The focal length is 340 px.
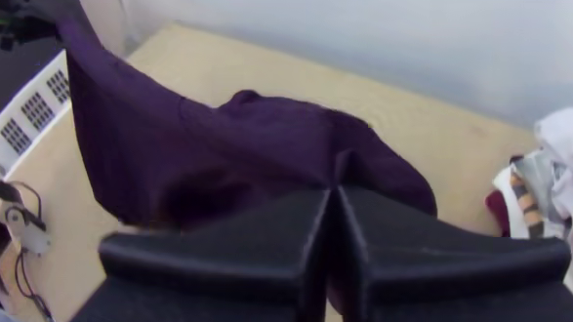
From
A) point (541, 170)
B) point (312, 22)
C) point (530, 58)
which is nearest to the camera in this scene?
point (541, 170)

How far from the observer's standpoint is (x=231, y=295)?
0.043 meters

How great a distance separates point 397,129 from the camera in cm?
55.6

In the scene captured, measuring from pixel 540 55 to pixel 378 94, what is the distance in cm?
31.4

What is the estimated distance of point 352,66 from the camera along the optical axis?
0.699 m

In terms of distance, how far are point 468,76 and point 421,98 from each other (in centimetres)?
10.1

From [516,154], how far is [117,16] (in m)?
1.464

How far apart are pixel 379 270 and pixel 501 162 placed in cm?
54.6

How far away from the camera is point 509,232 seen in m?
0.385

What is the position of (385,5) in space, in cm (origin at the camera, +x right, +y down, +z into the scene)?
(17.3, -27.7, 53.4)

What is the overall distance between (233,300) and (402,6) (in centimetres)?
58.9

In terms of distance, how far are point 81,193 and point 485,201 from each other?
29.50 inches

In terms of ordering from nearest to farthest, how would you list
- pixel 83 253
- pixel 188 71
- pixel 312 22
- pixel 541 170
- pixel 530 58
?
pixel 541 170
pixel 530 58
pixel 83 253
pixel 312 22
pixel 188 71

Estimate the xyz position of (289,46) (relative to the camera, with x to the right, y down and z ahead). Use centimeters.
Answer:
(0.3, -27.0, 76.2)

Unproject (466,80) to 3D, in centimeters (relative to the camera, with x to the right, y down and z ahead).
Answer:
(33.8, -14.5, 55.6)

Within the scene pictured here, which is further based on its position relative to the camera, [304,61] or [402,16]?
[304,61]

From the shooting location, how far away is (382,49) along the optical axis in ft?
2.021

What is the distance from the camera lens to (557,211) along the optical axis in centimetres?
26.0

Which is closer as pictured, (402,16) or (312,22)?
(402,16)

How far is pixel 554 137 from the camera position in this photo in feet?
0.918

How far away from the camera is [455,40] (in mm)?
505

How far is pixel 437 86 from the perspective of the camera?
605 millimetres

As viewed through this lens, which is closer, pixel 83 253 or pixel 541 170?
pixel 541 170
